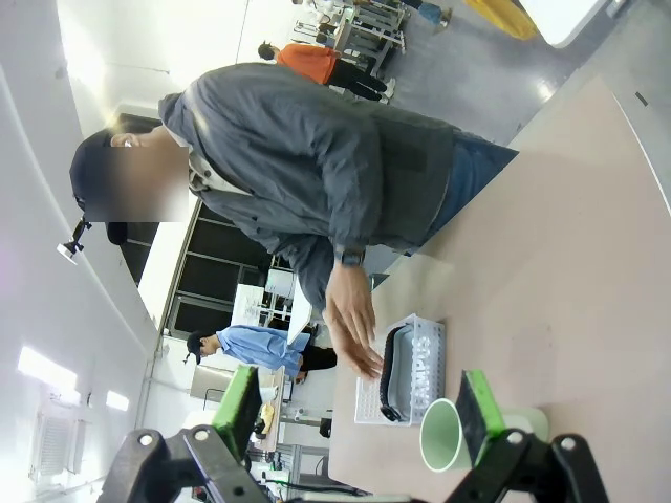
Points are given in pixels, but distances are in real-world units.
Calculate the distance from the spot at pixel 51,279 to the spot at pixel 266,15.
11.4ft

If you measured straight from the spot at pixel 282,372 to the spot at pixel 493,84 with a ruler, what would you get?
7.7ft

Answer this for the image: the spot at pixel 51,279 closer to the camera than the spot at pixel 266,15?
yes

